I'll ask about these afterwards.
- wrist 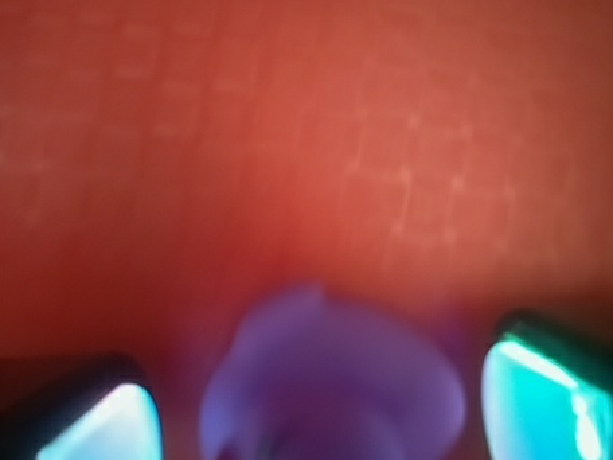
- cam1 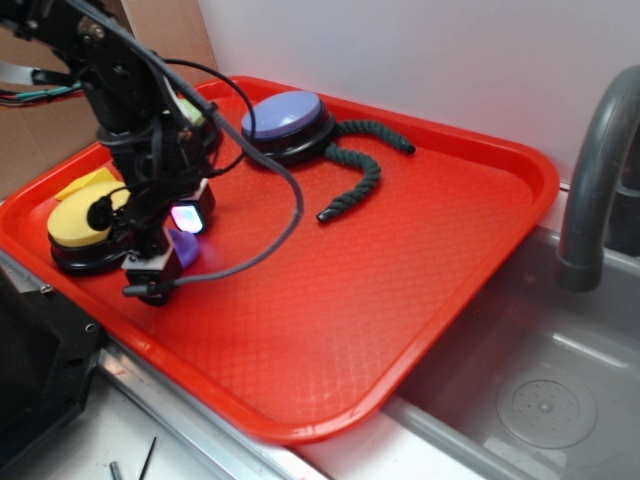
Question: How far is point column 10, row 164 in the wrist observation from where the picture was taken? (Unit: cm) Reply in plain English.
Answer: 8.5 cm from the camera.

